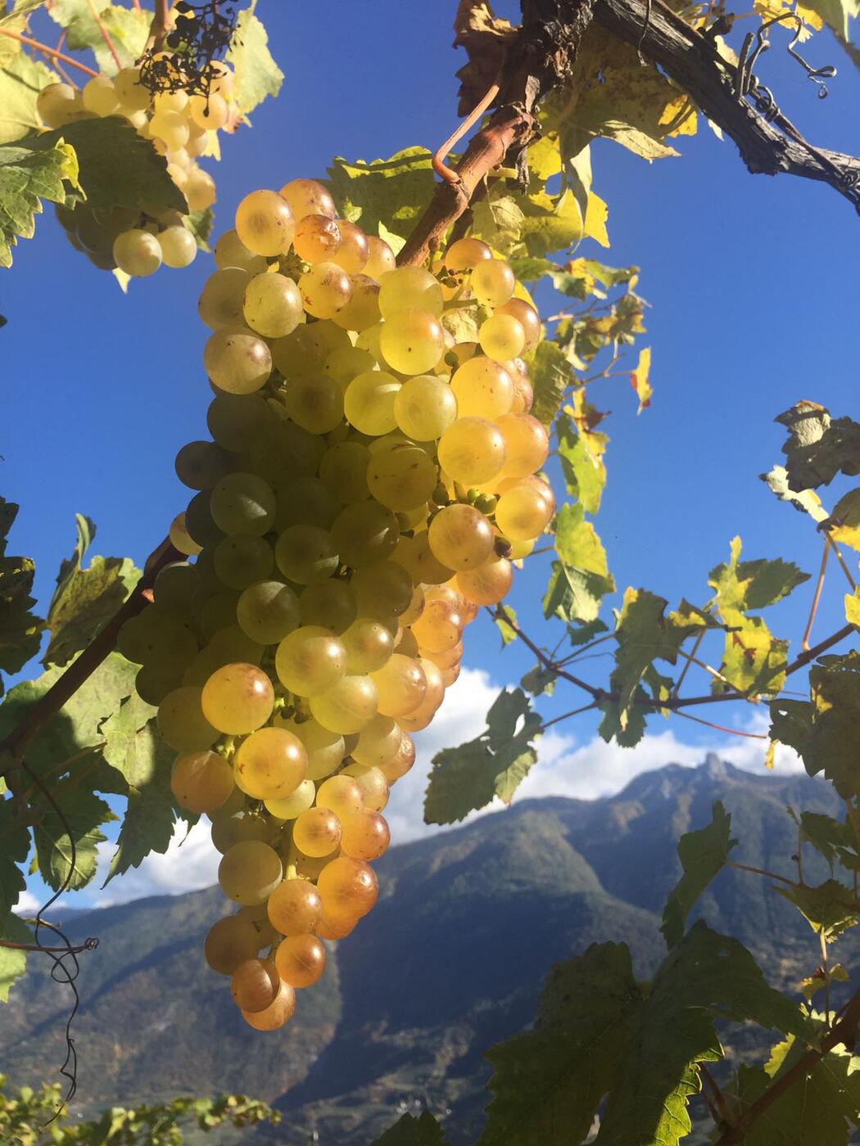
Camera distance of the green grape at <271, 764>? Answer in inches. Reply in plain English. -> Depth: 8.8 inches.
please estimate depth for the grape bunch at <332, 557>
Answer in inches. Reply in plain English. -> Around 9.5 inches.
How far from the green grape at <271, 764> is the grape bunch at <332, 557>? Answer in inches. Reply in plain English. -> I'd say 2.0 inches.
